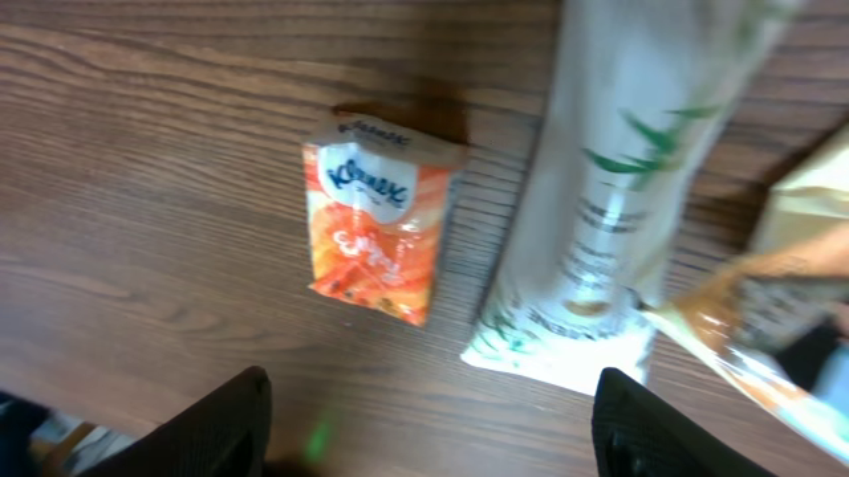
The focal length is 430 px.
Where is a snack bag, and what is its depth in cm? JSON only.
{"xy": [381, 167], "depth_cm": 13.8}
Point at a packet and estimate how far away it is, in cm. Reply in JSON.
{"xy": [646, 100], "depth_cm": 8.9}
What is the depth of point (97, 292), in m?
0.303
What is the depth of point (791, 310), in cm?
11.1
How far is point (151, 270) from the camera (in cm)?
26.5
